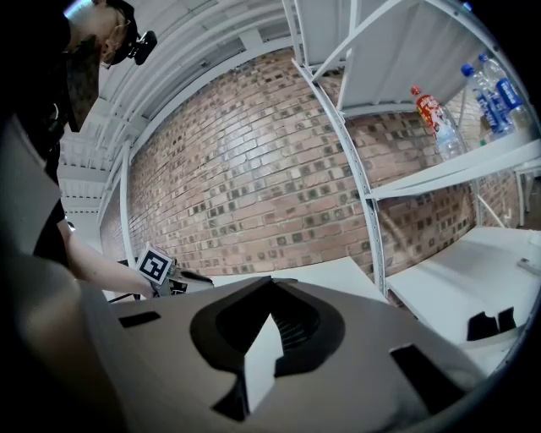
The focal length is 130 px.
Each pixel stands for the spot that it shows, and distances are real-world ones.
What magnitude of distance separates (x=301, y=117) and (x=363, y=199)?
520 millimetres

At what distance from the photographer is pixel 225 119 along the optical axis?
0.71 metres

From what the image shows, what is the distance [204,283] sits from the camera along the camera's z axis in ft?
0.95

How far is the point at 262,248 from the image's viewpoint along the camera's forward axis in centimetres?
65.3

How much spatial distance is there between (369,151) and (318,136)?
0.27 meters

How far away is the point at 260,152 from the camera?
0.65m

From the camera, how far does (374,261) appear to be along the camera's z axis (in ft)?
1.51

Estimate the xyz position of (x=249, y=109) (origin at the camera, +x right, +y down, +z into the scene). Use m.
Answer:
(-0.137, -0.667, 0.663)

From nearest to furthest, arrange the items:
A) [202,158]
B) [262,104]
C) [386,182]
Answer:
[386,182]
[262,104]
[202,158]

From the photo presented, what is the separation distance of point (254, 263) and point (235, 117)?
90.4cm

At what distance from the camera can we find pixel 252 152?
25.99 inches

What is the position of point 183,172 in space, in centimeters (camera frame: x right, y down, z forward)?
(-66.9, -32.2, 82.7)

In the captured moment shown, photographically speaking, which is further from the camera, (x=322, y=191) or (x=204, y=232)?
(x=204, y=232)

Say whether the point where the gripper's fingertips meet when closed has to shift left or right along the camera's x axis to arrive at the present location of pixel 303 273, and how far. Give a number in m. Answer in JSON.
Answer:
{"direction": "right", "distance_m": 0.146}

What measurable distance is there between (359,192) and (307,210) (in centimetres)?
24.7

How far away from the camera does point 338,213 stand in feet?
1.80

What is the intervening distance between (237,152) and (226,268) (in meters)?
0.70

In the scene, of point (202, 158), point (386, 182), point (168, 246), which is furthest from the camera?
point (168, 246)

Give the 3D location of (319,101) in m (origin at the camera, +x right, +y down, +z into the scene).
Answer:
(0.265, -0.638, 0.545)

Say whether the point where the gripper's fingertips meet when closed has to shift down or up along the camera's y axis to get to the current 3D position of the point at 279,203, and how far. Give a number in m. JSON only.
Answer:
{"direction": "up", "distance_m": 0.112}

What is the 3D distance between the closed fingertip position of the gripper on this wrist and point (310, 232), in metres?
0.52

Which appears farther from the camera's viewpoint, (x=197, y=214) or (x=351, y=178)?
(x=197, y=214)

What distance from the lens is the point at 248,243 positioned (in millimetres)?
677

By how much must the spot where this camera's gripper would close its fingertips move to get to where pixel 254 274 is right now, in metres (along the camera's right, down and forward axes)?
(-0.089, 0.273, 0.557)

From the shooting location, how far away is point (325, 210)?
56.4cm

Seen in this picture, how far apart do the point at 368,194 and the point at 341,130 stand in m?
0.31
